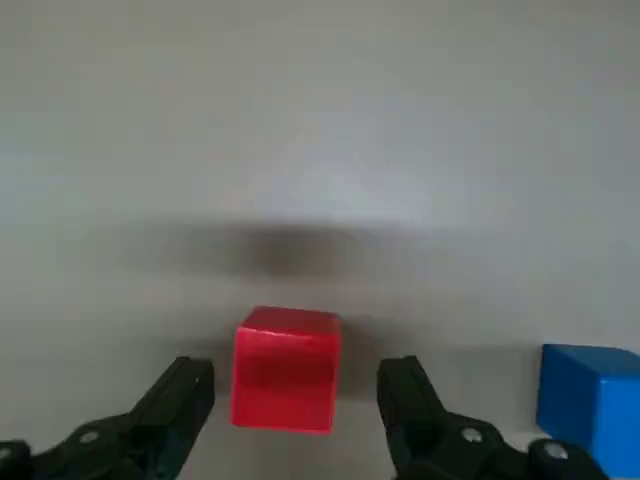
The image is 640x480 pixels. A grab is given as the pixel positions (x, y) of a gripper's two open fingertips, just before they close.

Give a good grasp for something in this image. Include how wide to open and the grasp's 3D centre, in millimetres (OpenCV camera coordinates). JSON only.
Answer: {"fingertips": [[223, 352], [356, 364]], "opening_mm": 69, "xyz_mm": [-17, 59, 199]}

